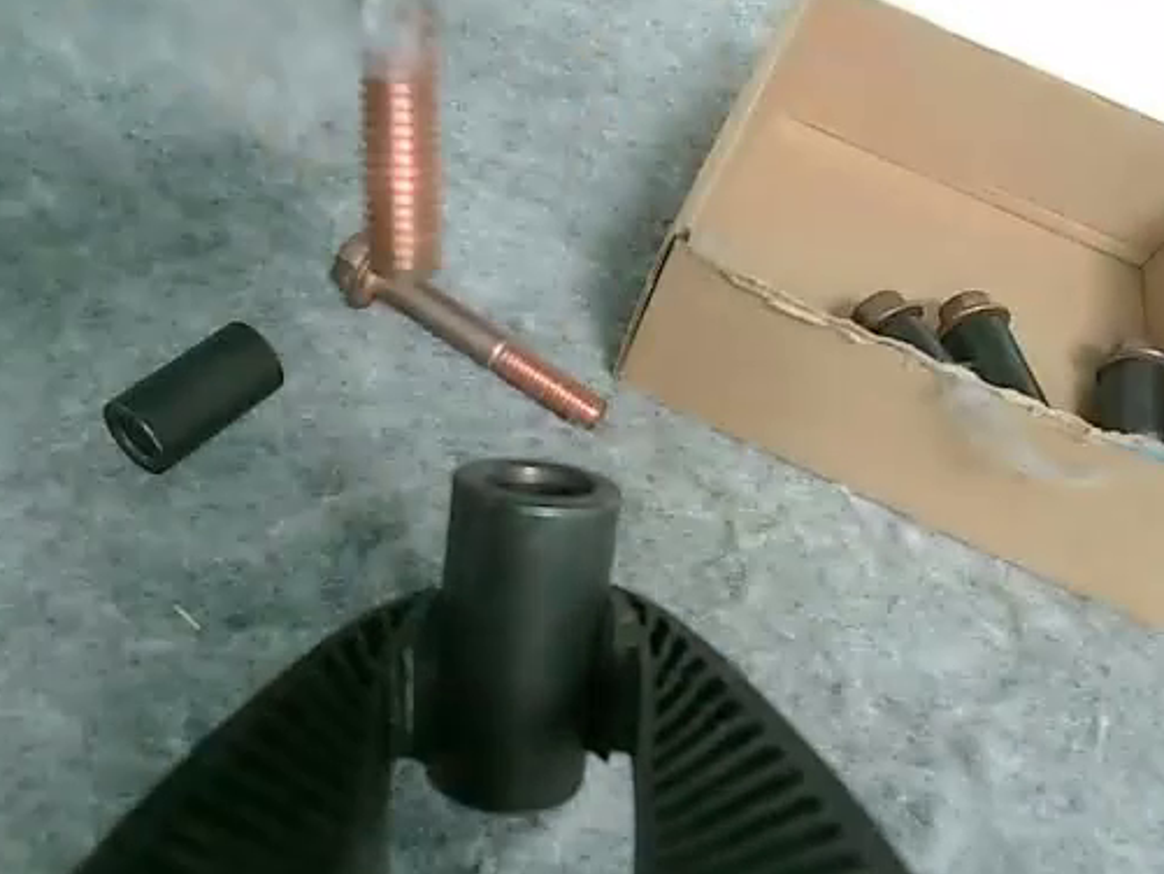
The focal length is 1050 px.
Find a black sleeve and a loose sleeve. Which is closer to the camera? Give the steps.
Black sleeve: pixel (526, 631), depth ≈ 11.1 cm
Loose sleeve: pixel (191, 396), depth ≈ 21.6 cm
Compare the depths: 11.1 < 21.6
Closer: black sleeve
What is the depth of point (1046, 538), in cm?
24.6
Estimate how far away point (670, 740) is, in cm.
10.1
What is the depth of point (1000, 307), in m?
0.28
